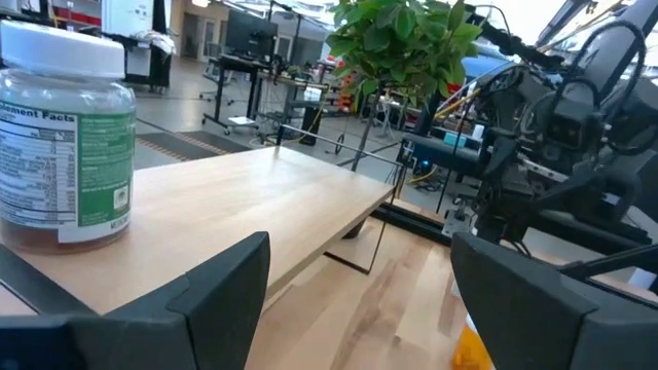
**The bottle at (x=67, y=107) right of the gripper? Reply YES or NO.**
NO

**Tell me the distance from the camera to the bottle at (x=67, y=107).**
15.9 centimeters

